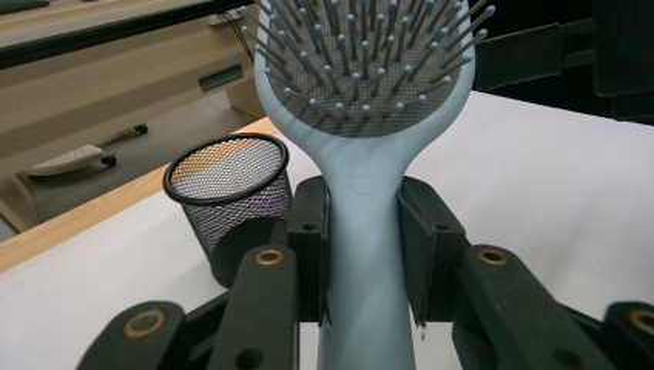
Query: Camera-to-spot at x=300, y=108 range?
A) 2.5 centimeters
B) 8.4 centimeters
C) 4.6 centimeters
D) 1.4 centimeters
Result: B) 8.4 centimeters
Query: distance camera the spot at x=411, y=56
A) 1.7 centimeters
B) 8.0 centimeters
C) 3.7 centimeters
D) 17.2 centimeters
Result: B) 8.0 centimeters
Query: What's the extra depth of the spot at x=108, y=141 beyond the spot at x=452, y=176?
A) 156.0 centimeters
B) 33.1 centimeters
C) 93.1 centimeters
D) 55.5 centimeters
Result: A) 156.0 centimeters
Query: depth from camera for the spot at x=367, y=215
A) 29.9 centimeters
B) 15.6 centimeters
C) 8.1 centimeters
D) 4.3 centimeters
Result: C) 8.1 centimeters
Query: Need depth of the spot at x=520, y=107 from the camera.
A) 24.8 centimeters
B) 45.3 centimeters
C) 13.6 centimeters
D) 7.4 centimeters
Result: B) 45.3 centimeters
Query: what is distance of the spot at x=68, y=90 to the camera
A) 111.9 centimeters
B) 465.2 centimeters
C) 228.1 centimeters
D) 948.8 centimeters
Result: A) 111.9 centimeters
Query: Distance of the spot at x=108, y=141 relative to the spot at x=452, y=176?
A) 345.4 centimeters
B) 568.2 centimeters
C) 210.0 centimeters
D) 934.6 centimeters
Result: C) 210.0 centimeters
